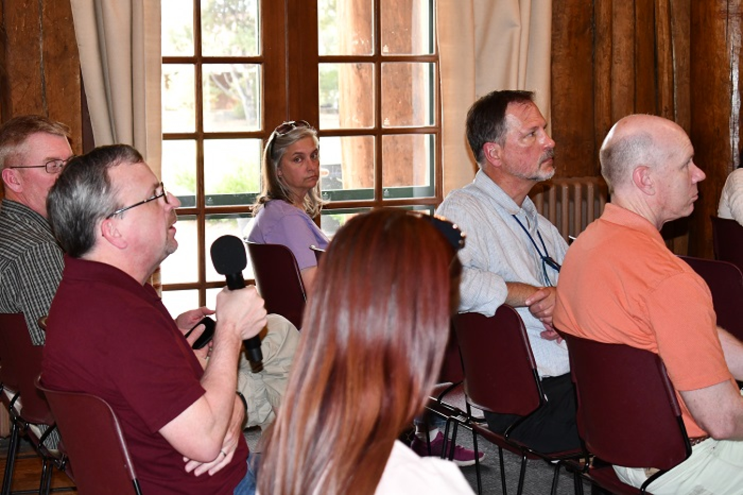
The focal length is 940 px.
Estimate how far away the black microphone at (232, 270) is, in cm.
236.9
